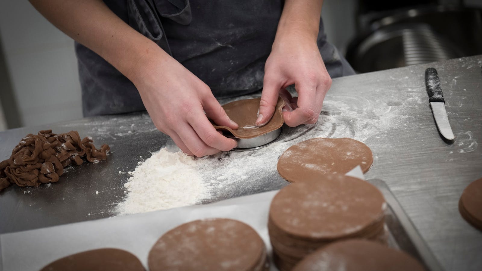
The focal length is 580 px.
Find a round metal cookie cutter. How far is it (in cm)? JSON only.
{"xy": [256, 141], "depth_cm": 81.2}
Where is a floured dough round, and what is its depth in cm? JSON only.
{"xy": [328, 208], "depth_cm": 59.4}
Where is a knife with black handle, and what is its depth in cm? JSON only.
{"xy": [437, 104], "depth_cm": 82.8}
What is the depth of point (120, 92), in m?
0.973
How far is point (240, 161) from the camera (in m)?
0.794
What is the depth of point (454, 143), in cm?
74.6
